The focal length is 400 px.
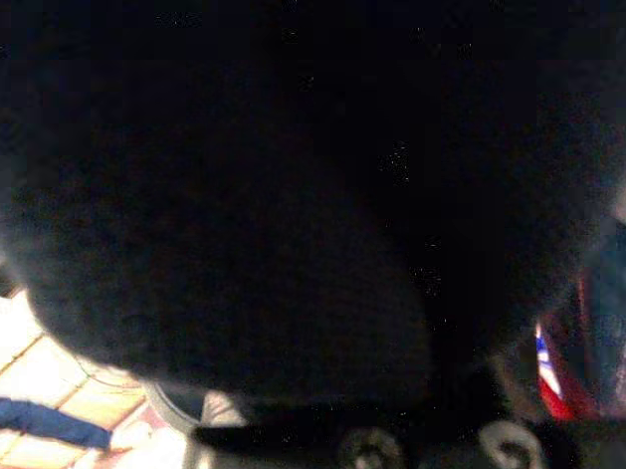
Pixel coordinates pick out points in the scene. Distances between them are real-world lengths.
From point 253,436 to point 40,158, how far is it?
0.167 ft

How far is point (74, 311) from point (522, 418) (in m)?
0.077

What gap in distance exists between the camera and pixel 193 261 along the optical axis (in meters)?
0.060

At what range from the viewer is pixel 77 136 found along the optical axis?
0.174ft

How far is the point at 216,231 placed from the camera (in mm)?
60

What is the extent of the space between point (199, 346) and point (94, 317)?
0.017m

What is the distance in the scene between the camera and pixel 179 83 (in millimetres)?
54

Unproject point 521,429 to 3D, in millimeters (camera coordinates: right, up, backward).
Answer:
(31, -29, -60)

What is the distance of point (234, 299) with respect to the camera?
0.205 feet

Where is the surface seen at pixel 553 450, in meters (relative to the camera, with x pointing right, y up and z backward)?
(0.036, -0.033, -0.061)

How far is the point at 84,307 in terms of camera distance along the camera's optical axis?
0.062m

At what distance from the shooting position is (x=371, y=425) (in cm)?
6.6

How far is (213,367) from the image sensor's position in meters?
0.064

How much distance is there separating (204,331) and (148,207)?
0.068ft

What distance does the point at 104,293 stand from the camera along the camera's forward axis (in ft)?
0.201

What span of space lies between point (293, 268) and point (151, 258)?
2.1 cm

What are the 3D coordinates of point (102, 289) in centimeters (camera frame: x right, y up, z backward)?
(-3.2, -0.8, -6.1)
